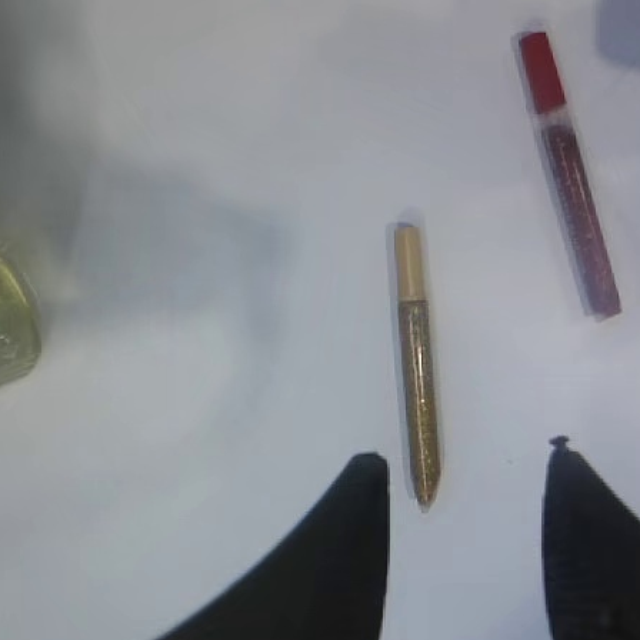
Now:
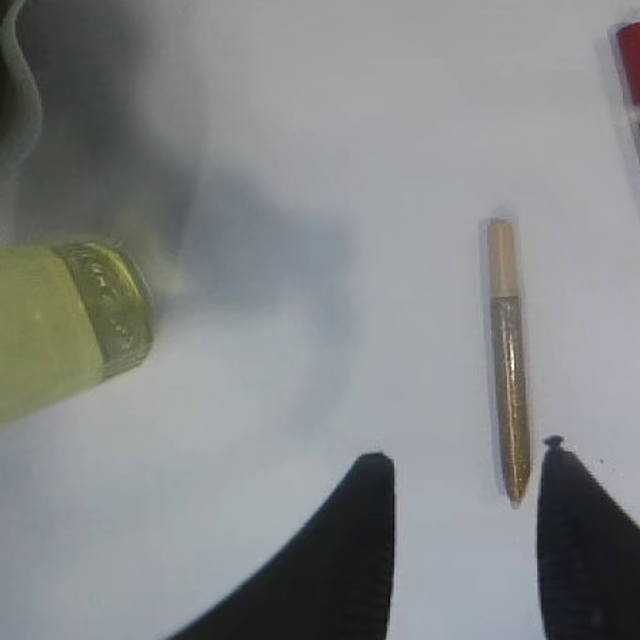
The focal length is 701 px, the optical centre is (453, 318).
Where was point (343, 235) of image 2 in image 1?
[246, 238]
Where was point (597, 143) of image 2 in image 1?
[501, 149]
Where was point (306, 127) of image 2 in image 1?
[205, 128]
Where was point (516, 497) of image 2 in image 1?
[425, 501]
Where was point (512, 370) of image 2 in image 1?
[420, 374]
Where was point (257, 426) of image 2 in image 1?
[157, 437]
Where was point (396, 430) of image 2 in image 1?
[304, 437]
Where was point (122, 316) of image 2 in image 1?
[6, 324]
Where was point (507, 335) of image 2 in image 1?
[415, 338]
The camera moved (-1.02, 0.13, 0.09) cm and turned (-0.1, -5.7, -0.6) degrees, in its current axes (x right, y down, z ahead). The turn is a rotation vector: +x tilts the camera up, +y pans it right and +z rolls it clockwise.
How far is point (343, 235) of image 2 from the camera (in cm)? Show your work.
Same point in image 1: (246, 238)
Lens distortion: small
With the camera's turn undone = (246, 238) rotated by (0.1, 5.7, 0.6) degrees = (321, 237)
Disparity in x = 321 − 343 = -22 px
Pixels from centre = 321 − 453 = -132 px
Depth = (focal length × move right − pixels from centre × move ahead) / disparity = (701 × (-1.02) − (-132) × 0.09) / (-22) = (-715.02 − (-11.88)) / (-22) = -703.14 / (-22) = 32.0 cm
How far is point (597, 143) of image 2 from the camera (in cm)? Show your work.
Same point in image 1: (501, 149)
Lens distortion: small
With the camera's turn undone = (501, 149) rotated by (0.1, 5.7, 0.6) degrees = (574, 147)
Disparity in x = 574 − 597 = -23 px
Pixels from centre = 574 − 453 = 121 px
Depth = (focal length × move right − pixels from centre × move ahead) / disparity = (701 × (-1.02) − 121 × 0.09) / (-23) = (-715.02 − 10.89) / (-23) = -725.91 / (-23) = 31.6 cm
